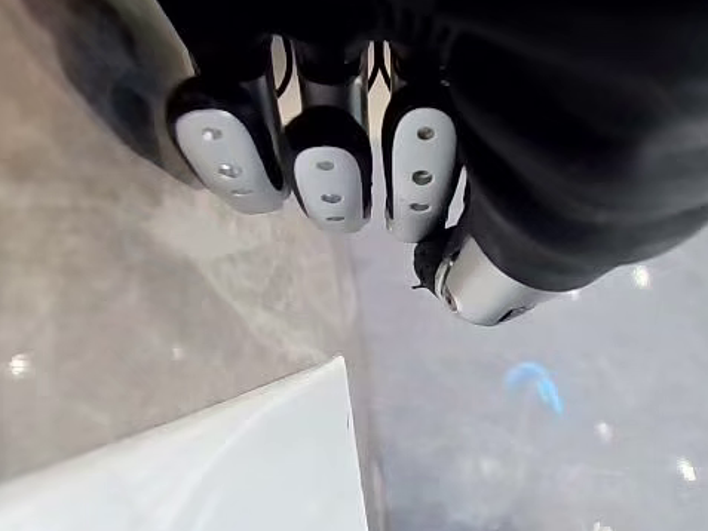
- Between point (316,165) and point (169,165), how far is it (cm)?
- 3.9 cm
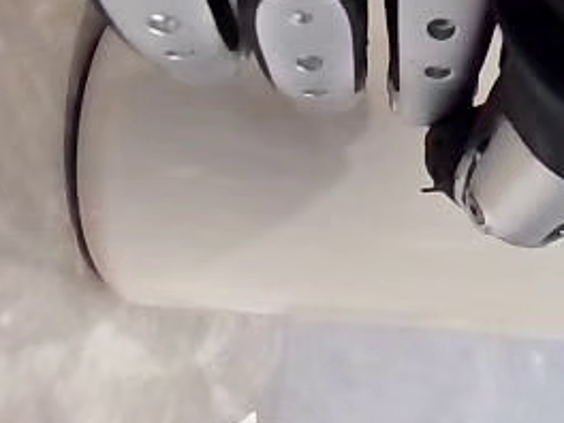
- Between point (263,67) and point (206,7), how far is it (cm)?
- 2.0 cm
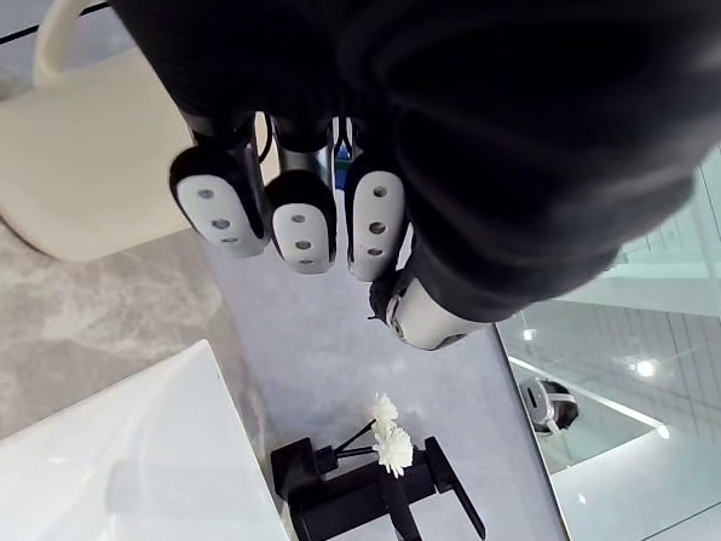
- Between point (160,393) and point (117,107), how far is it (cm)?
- 17.2 cm
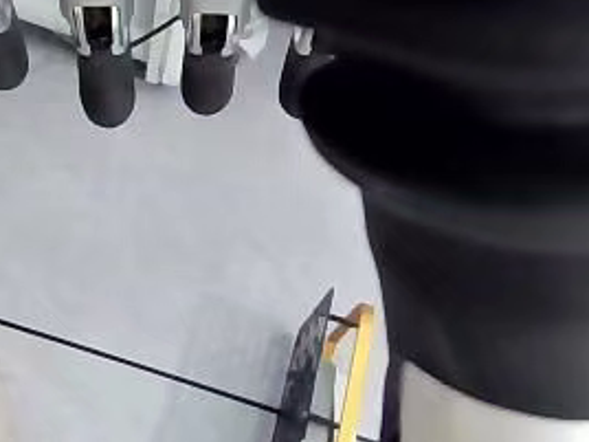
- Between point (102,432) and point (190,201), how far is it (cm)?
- 30.3 cm
